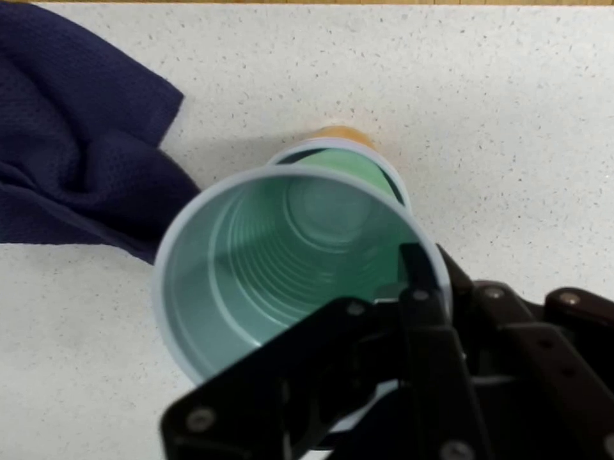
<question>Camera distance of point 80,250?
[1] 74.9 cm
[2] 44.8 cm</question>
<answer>2</answer>
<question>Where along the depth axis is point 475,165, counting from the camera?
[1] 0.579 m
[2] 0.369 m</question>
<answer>2</answer>
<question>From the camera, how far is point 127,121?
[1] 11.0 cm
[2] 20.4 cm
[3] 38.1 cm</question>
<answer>3</answer>
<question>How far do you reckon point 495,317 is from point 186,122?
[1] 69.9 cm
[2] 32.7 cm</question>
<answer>2</answer>
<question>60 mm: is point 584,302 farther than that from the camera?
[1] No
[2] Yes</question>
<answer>2</answer>
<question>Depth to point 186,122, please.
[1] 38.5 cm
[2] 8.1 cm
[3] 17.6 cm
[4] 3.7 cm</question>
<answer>1</answer>
